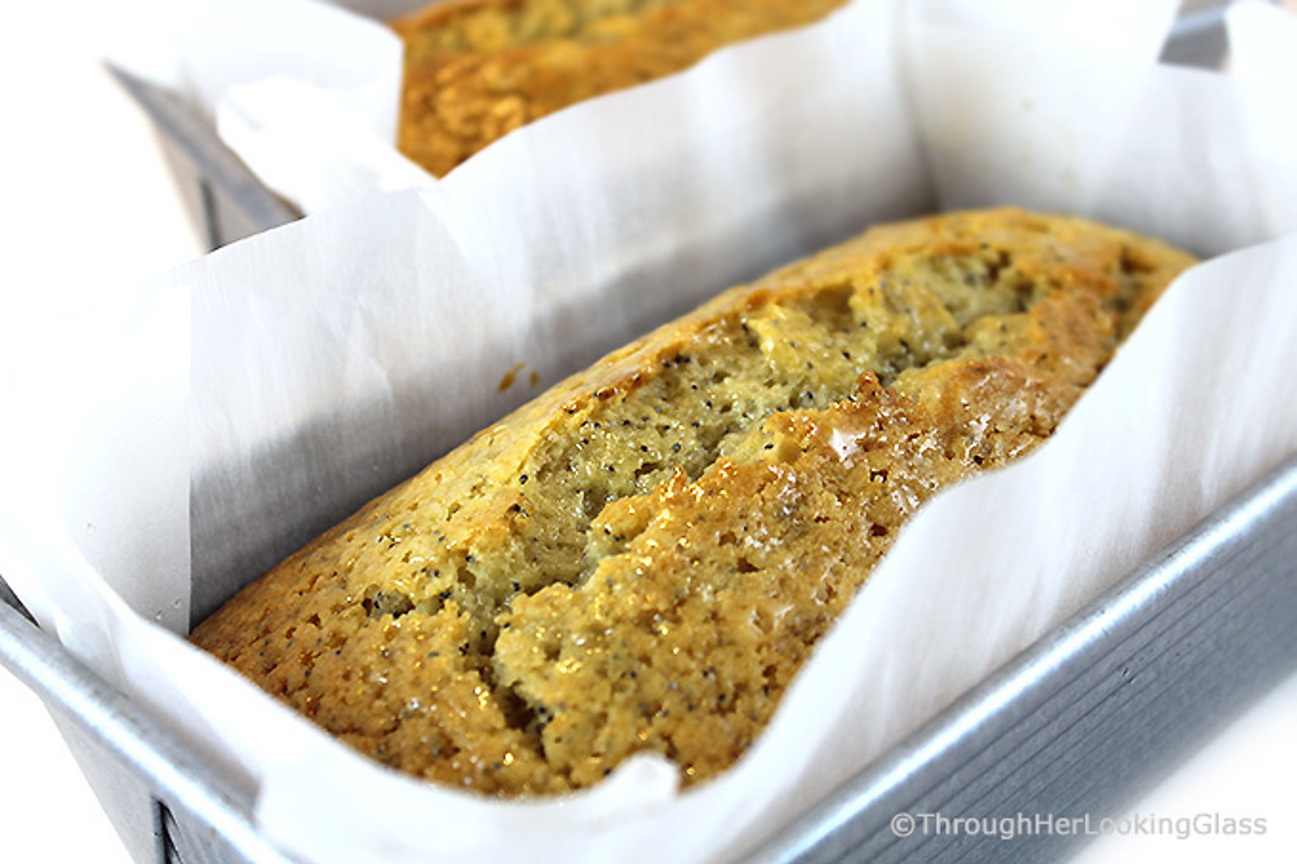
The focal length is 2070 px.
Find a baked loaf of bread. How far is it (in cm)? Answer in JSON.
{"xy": [689, 508], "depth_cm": 33.4}
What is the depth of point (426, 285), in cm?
38.5
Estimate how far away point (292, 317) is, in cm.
36.6
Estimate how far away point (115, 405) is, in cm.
33.5
